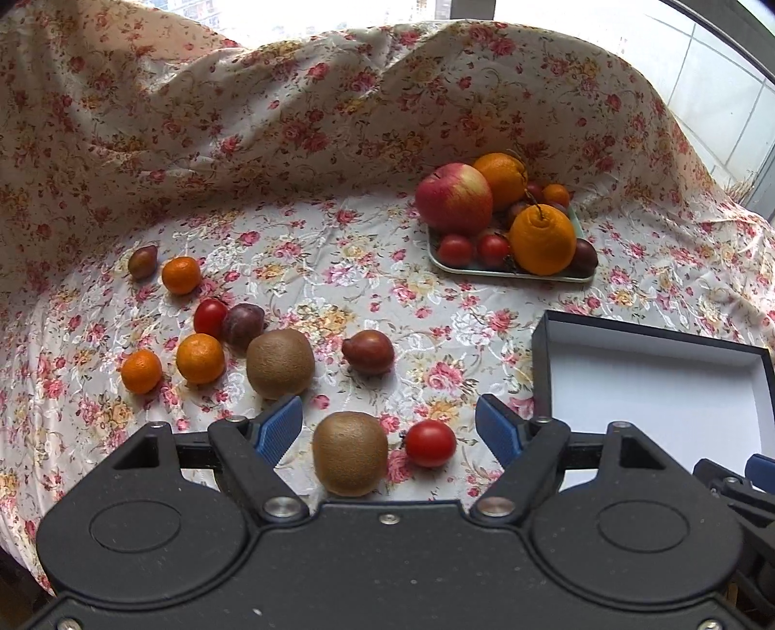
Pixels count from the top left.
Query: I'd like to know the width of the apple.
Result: 7.8 cm
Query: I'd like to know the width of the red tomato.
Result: 3.7 cm
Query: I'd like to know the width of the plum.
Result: 3.7 cm
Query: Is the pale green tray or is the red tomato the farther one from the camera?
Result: the pale green tray
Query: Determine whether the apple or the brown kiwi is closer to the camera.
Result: the brown kiwi
